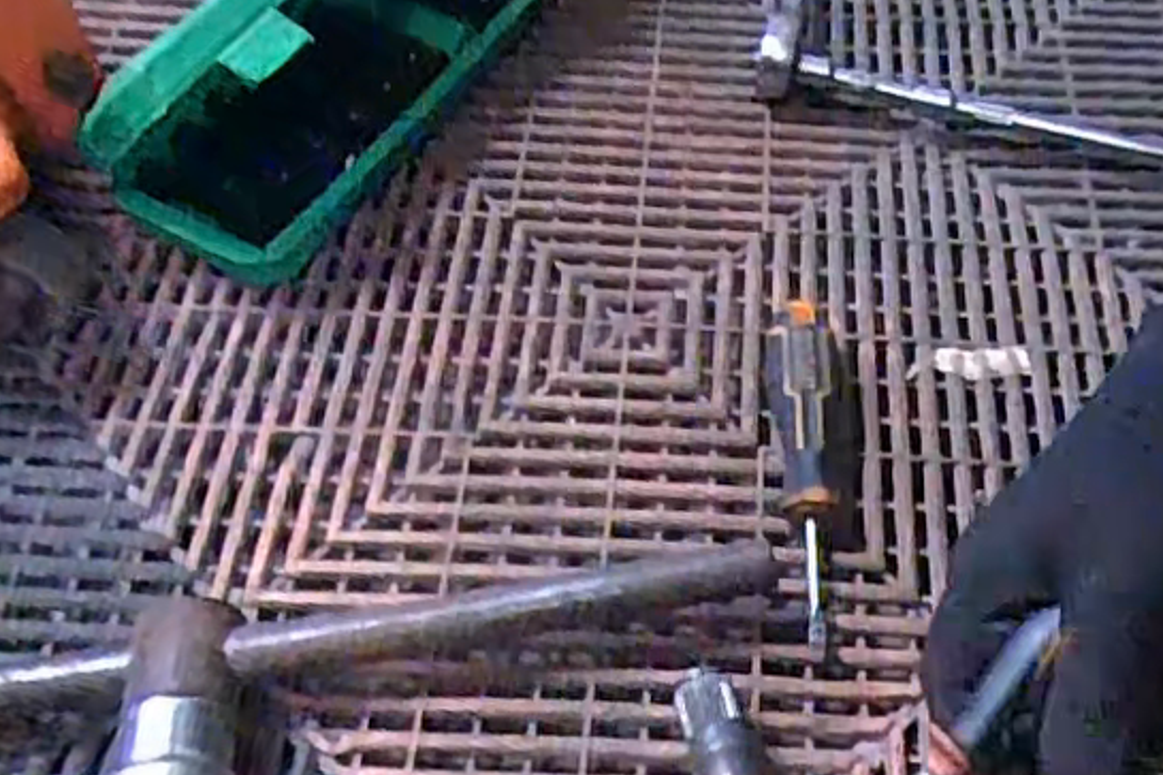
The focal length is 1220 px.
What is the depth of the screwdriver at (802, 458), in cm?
50.1
